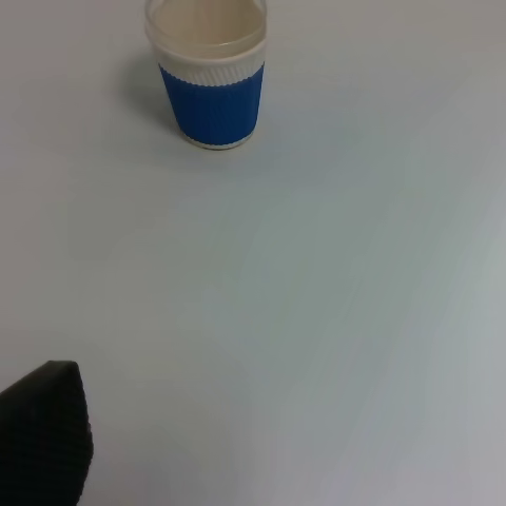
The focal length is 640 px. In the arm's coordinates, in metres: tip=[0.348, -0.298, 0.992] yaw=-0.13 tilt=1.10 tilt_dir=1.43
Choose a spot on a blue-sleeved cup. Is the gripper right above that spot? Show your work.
Blue-sleeved cup: pixel (208, 75)
Where the gripper would land: below the image
Error right in the image ≈ -0.060 m
Error up in the image ≈ 0.222 m
Image right, in the arm's axes = (cos(yaw), sin(yaw)) = (cos(-0.13), sin(-0.13)) = (0.992, -0.130)
Image up, in the arm's axes = (-sin(yaw), cos(yaw)) = (0.130, 0.992)
Move = error right × image right + error up × image up = -0.060 × (0.992, -0.130) + 0.222 × (0.130, 0.992) = (-0.031, 0.228) m
Goal = tip + move = (0.348, -0.298) + (-0.031, 0.228) = (0.317, -0.070) m
Length of the move = √((-0.031)² + 0.228²) = 0.230 m
Lined up (within 0.02 m)? 0.230 ≥ 0.02, so no
